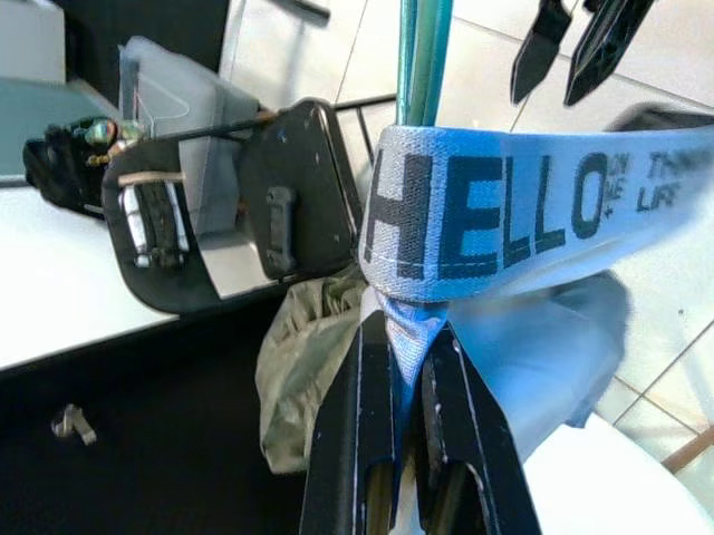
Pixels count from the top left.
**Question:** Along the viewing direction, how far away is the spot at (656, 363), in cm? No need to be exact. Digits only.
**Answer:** 97

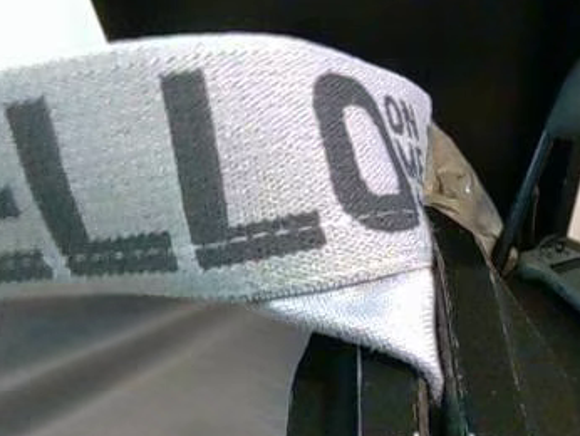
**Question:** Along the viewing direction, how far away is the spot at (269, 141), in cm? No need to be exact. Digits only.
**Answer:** 7

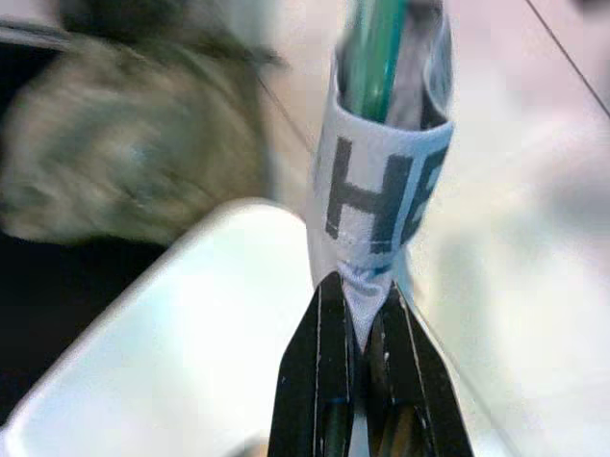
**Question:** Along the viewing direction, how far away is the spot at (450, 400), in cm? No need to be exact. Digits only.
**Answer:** 7

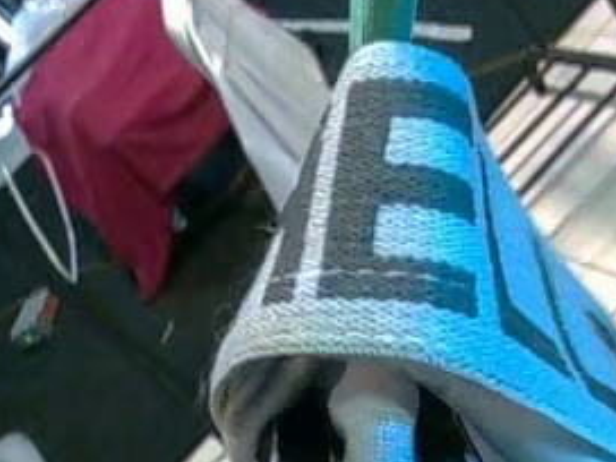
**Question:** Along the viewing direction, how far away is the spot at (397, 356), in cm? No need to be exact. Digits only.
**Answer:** 8

